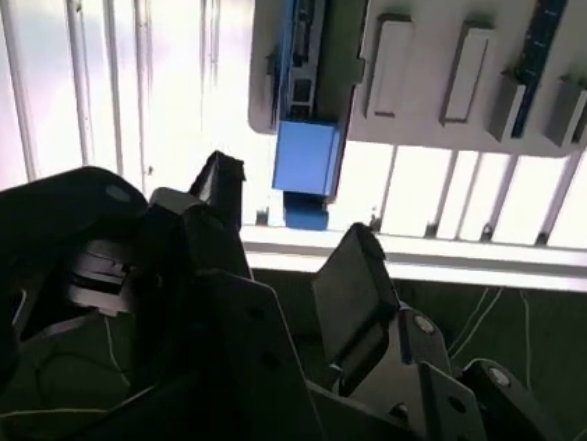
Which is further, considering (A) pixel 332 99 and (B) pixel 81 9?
(B) pixel 81 9

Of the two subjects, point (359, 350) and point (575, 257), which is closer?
point (359, 350)

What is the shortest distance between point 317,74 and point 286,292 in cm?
125.1

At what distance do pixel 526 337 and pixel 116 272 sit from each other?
1.61 metres

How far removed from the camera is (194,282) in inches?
3.82

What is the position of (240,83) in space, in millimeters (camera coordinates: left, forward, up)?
(33, 344, 84)

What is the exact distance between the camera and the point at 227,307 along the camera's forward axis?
0.290 ft

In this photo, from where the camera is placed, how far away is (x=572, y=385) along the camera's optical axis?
163.3cm

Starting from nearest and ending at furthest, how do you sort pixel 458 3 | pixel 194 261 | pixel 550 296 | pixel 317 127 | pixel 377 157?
1. pixel 194 261
2. pixel 317 127
3. pixel 458 3
4. pixel 377 157
5. pixel 550 296

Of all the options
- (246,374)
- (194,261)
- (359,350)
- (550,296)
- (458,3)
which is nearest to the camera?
(246,374)

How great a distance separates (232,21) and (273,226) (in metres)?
0.14

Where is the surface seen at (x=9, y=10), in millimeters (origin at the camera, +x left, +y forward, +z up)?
(168, 319, 124)

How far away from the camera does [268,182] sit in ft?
1.24

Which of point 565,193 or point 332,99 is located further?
point 565,193

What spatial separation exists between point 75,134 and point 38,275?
29.5 centimetres

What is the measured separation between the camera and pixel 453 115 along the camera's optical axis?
34.0 centimetres

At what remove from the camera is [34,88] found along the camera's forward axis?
0.34m

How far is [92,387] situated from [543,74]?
1.59 m

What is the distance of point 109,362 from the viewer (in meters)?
1.54

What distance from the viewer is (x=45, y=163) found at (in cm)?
36.6

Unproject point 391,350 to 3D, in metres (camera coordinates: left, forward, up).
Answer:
(-0.020, 0.117, -0.028)

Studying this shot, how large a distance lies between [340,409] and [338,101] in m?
0.12

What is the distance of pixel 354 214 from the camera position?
39.1 centimetres
